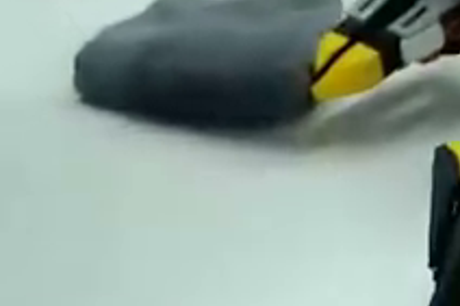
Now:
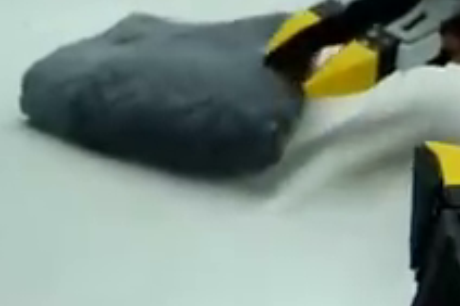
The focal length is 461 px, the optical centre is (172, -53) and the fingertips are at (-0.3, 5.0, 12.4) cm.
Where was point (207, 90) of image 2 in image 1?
[240, 58]
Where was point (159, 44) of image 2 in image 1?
[192, 20]
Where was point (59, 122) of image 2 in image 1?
[110, 98]
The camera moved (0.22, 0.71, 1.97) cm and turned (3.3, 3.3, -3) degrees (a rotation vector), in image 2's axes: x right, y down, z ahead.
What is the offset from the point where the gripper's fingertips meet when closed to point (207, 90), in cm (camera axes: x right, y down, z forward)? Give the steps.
In image 1: (240, 58)
Lens distortion: small
Without the rotation = (240, 58) rotated by (-3.3, -3.3, 3) degrees = (207, 88)
Disparity in y = 88 - 90 = -2 px, too small to triangulate
Estimated depth ~ 28.0 cm
Right of the camera ~ 2.2 cm
Down from the camera ~ 9.0 cm
From the fingertips = (right, down, depth) - fingertips = (2.2, 9.0, 28.0) - (-0.3, 5.0, 12.4) = (2.5, 4.0, 15.6) cm
Between the fingers? no
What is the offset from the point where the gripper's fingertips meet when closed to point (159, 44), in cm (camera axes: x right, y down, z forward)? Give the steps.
In image 1: (192, 20)
Lens distortion: small
Without the rotation = (192, 20) rotated by (-3.3, -3.3, 3) degrees = (161, 48)
Disparity in y = 48 - 44 = 4 px, too small to triangulate
Estimated depth ~ 38.2 cm
Right of the camera = (x - centre x) * depth / focal length = (159 - 172) * 38.2 / 461 = -1.1 cm
Down from the camera = (y - centre y) * depth / focal length = (44 - (-53)) * 38.2 / 461 = 8.0 cm
From the fingertips = (right, down, depth) - fingertips = (-1.1, 8.0, 38.2) - (-0.3, 5.0, 12.4) = (-0.8, 3.0, 25.8) cm
Between the fingers? no
